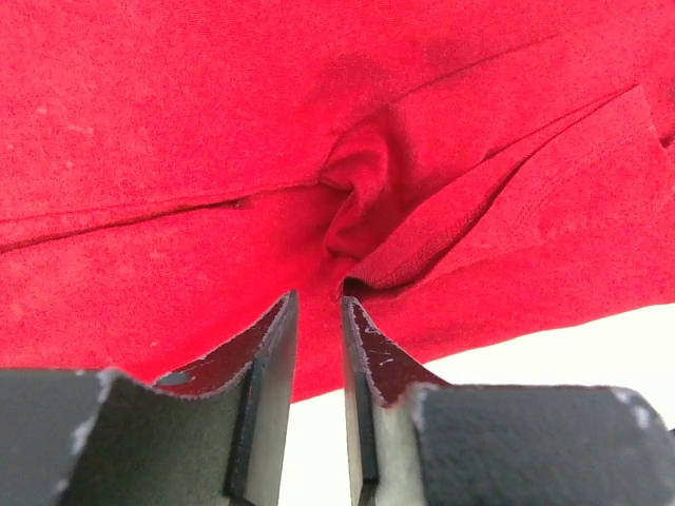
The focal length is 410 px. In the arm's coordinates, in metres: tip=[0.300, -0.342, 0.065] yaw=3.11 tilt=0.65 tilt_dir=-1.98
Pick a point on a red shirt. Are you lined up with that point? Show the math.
Red shirt: pixel (359, 201)
Spot straight below the gripper: (298, 269)
Gap right in the image ≈ 0.023 m
Gap up in the image ≈ 0.034 m
Image right, in the arm's axes = (cos(yaw), sin(yaw)) = (cos(3.11), sin(3.11)) = (-1.000, 0.032)
Image up, in the arm's axes = (-sin(yaw), cos(yaw)) = (-0.032, -1.000)
Move = gap right * image right + gap up * image up = 0.023 * (-1.000, 0.032) + 0.034 * (-0.032, -1.000) = (-0.024, -0.033) m
New position = tip + move = (0.300, -0.342) + (-0.024, -0.033) = (0.276, -0.375) m
Length of the move = sqrt((-0.024)^2 + (-0.033)^2) = 0.041 m
Lined up (within 0.02 m)? 0.041 >= 0.02, so no
